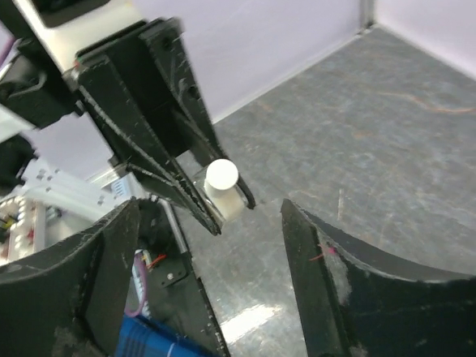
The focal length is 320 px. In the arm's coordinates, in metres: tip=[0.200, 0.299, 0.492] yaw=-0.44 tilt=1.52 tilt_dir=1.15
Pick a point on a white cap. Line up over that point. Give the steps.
White cap: pixel (222, 172)
Going straight down, the gripper lands at: (315, 344)
Error right in the picture ≈ 0.004 m
Error up in the picture ≈ 0.023 m
Picture right, in the arm's axes = (cos(yaw), sin(yaw)) = (cos(-0.44), sin(-0.44)) = (0.905, -0.426)
Picture up, in the arm's axes = (-sin(yaw), cos(yaw)) = (0.426, 0.905)
Move = error right · picture right + error up · picture up = 0.004 · (0.905, -0.426) + 0.023 · (0.426, 0.905) = (0.013, 0.019) m
Goal = tip + move = (0.200, 0.299) + (0.013, 0.019) = (0.213, 0.318) m
Distance to move = √(0.013² + 0.019²) = 0.023 m
Already lined up (within 0.02 m)? 0.023 ≥ 0.02, so no
